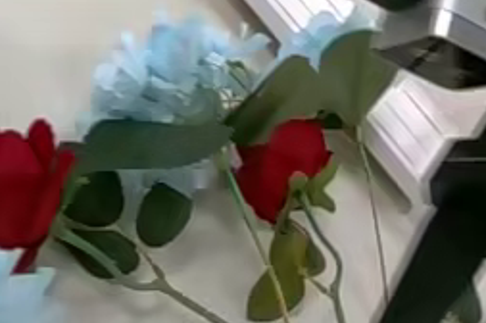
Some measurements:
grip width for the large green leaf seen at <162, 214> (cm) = 2.9
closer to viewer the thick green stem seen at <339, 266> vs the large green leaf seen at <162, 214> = large green leaf
